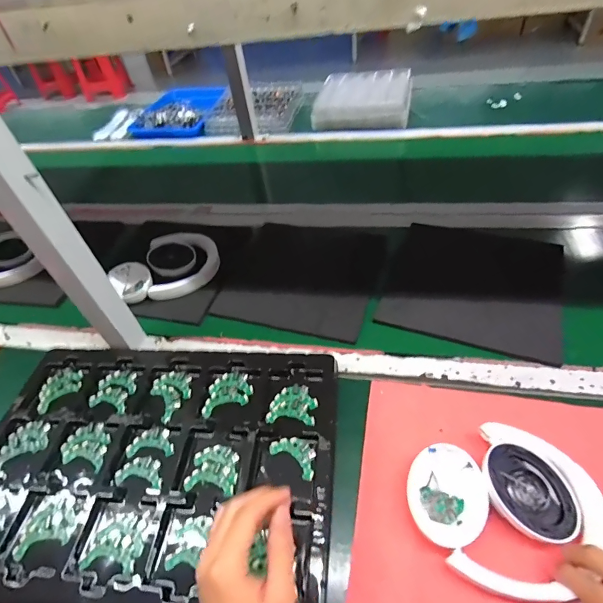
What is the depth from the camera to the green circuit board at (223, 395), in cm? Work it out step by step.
Edges: (201, 409), (253, 391)
Actual span across the line of sight ~ 7.6 cm
Span in pixels = sqrt((253 - 201)**2 + (409 - 391)**2) = 55 px
Focal length ~ 390 px
Depth = focal length * actual span / span in pixels = 390 * 7.6 / 55 = 53.9 cm
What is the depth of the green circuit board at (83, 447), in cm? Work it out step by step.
Edges: (60, 447), (107, 447)
Actual span across the line of sight ~ 6.2 cm
Span in pixels = 107 - 60 = 47 px
Depth = focal length * actual span / span in pixels = 390 * 6.2 / 47 = 51.4 cm
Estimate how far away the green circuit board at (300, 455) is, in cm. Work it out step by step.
Edges: (270, 443), (313, 476)
Actual span across the line of sight ~ 6.5 cm
Span in pixels = sqrt((313 - 270)**2 + (476 - 443)**2) = 54 px
Depth = focal length * actual span / span in pixels = 390 * 6.5 / 54 = 46.9 cm
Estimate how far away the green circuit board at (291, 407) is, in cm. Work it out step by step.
Edges: (269, 405), (318, 405)
Actual span across the line of sight ~ 6.5 cm
Span in pixels = 318 - 269 = 49 px
Depth = focal length * actual span / span in pixels = 390 * 6.5 / 49 = 51.7 cm
